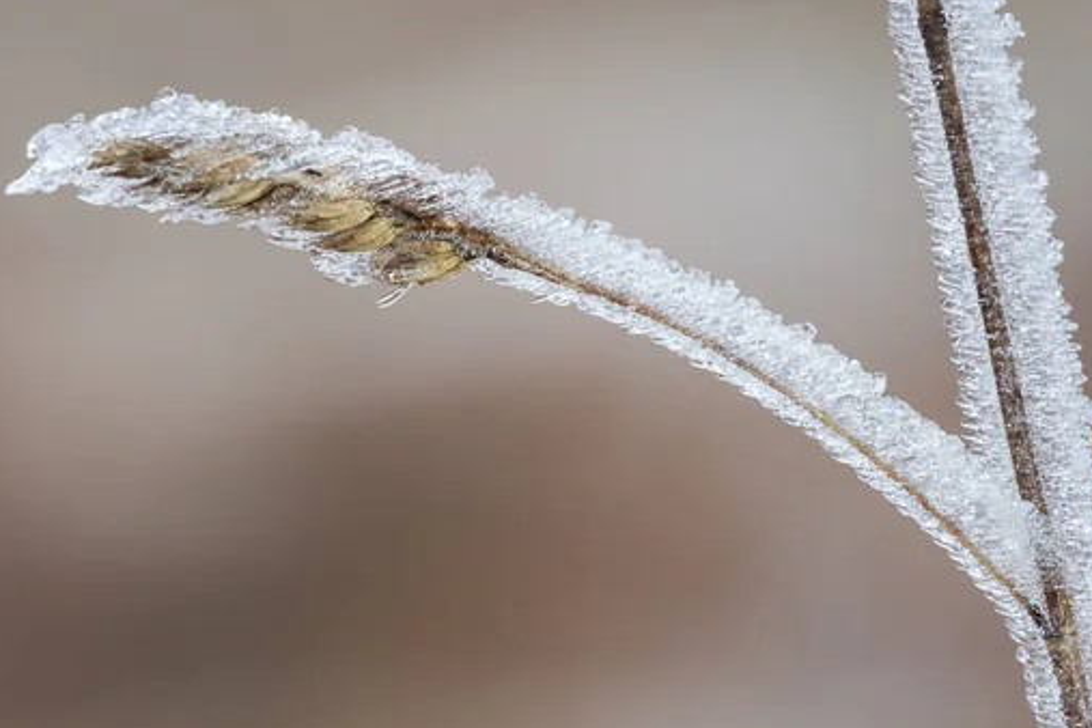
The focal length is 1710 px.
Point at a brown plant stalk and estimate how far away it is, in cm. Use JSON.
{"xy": [438, 255], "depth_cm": 6.8}
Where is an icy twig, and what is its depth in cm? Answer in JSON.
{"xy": [561, 268], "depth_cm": 6.9}
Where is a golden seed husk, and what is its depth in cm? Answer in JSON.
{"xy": [418, 261], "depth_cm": 6.8}
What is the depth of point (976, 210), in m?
0.07
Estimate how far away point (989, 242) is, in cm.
6.9
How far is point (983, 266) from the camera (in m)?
0.07
